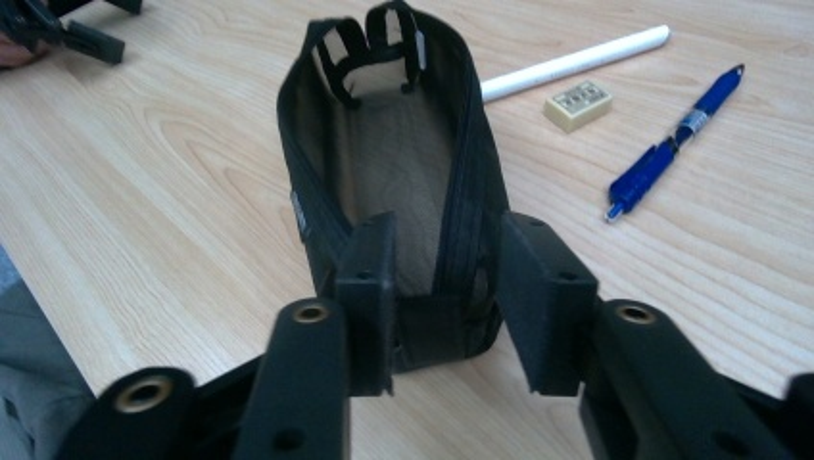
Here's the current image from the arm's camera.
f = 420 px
How long would the small pale eraser be if I held it up to a ruler? In inches, please. Leave out the unit.
1.4
Determine the physical width of the small pale eraser. In inches, please. Leave out the unit.
0.9
Range to the white pen-like stick? In inches, please. Leave out the unit.
10.8
please estimate depth for the small pale eraser
In inches, please. Leave out the unit.
9.6
Can you tell how far the blue pen is from the camera? In inches, please. Leave out the unit.
8.3
